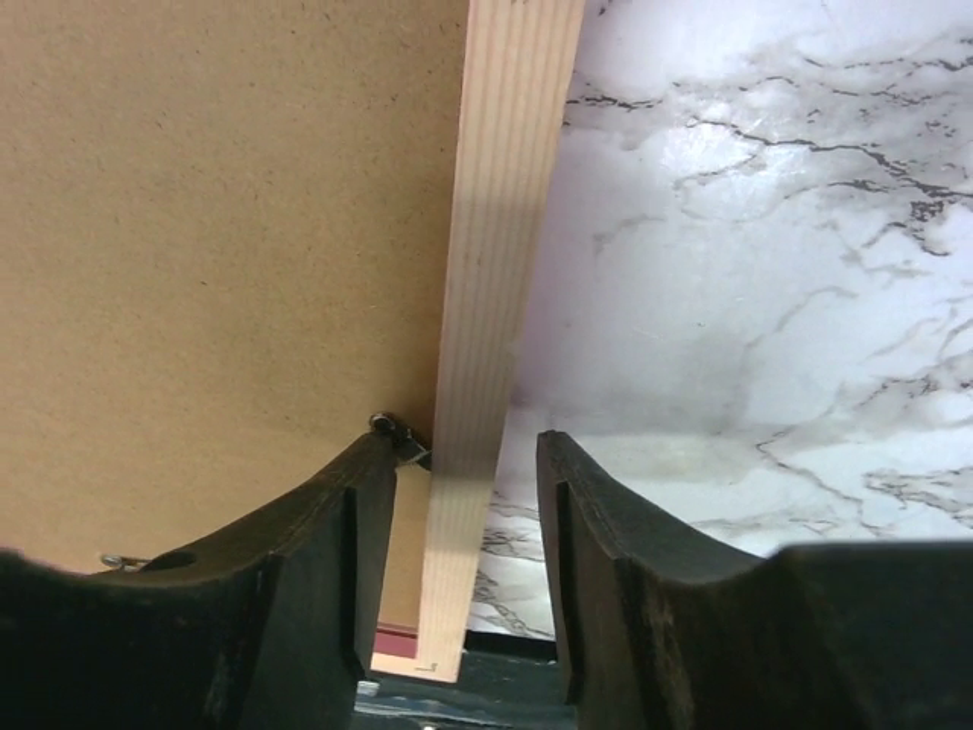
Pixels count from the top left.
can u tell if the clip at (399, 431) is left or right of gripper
The clip at (399, 431)? left.
